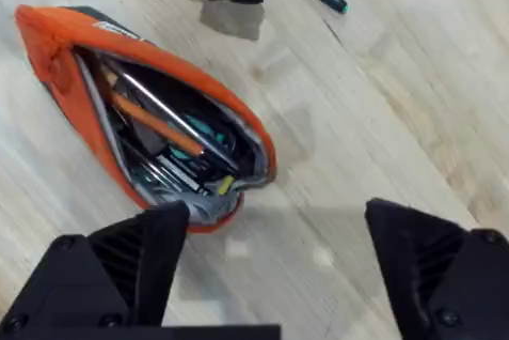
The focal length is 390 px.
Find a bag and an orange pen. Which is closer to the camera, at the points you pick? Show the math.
Bag: at (57, 60), depth ≈ 28.0 cm
Orange pen: at (150, 121), depth ≈ 31.8 cm
Depths: 28.0 < 31.8
Closer: bag
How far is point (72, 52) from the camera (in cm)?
26.8
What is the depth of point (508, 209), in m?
0.391
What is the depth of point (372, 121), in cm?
37.9
